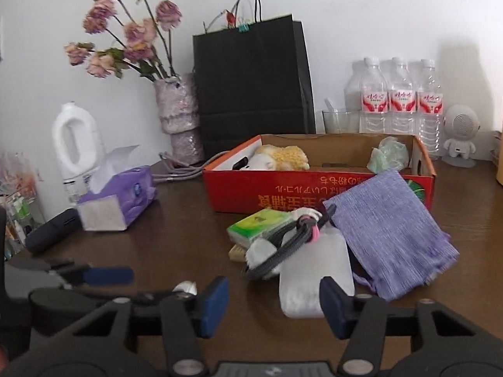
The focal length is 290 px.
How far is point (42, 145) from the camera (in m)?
1.04
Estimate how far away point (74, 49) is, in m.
0.55
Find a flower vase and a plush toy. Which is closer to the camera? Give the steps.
Flower vase: at (175, 95), depth ≈ 64.3 cm
Plush toy: at (268, 158), depth ≈ 52.0 cm
Comparison: 52.0 < 64.3
Closer to the camera: plush toy
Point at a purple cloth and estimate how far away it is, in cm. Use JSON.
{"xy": [389, 229], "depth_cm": 28.7}
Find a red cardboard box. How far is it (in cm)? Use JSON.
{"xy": [337, 158], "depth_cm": 57.6}
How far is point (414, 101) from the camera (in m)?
0.54
